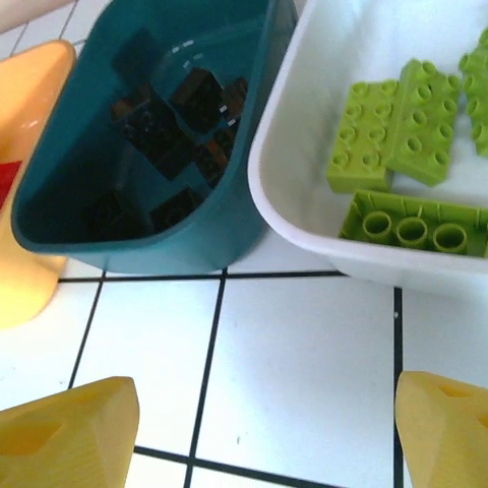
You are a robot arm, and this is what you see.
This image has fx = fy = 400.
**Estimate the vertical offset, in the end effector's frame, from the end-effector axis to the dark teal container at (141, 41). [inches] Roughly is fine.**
up 3 in

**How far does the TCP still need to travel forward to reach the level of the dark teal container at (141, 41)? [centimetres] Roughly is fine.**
31 cm

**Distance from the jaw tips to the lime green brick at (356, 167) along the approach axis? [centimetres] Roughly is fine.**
14 cm

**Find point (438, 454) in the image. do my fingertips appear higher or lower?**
higher

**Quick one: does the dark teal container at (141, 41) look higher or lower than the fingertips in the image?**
higher

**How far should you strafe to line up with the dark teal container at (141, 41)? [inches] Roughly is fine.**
left 4 in

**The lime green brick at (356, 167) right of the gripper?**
yes

